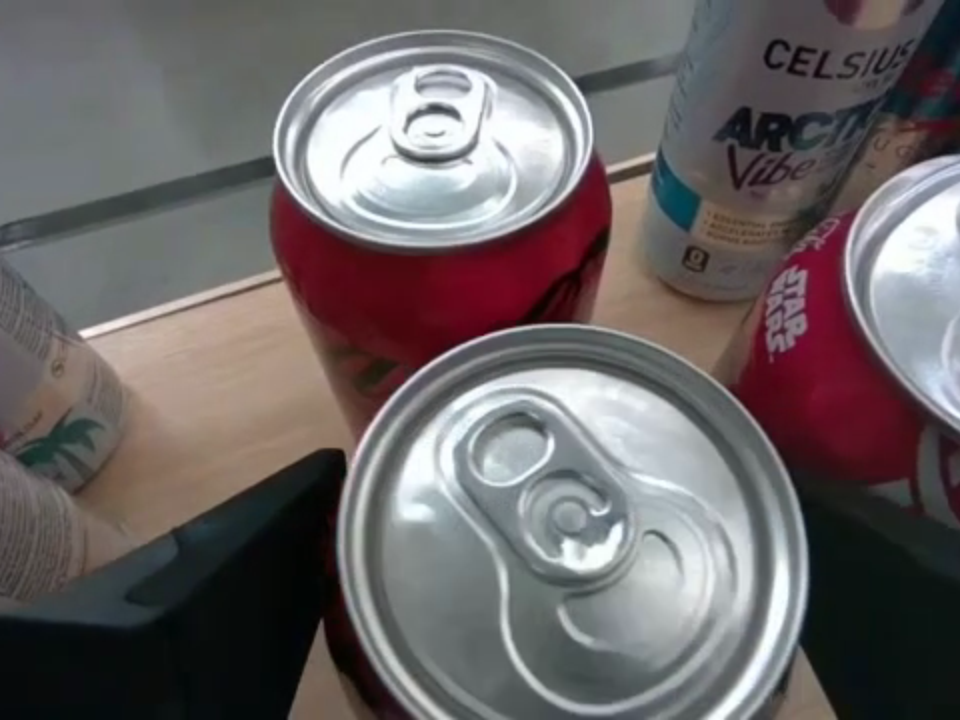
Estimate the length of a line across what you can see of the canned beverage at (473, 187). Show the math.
True span: about 5.6 cm
Endpoints: (285, 272), (590, 136)
Span in the image = sqrt((590 - 285)^2 + (272 - 136)^2) = 334 px
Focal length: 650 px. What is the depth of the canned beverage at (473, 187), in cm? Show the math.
Depth = focal length * true span / span in the image = 650 * 5.6 / 334 = 10.9 cm
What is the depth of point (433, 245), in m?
0.10
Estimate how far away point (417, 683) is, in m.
0.07
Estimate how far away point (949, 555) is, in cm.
6.9
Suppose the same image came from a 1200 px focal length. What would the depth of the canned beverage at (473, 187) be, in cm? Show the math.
Depth = focal length * true span / span in the image = 1200 * 5.6 / 334 = 20.1 cm
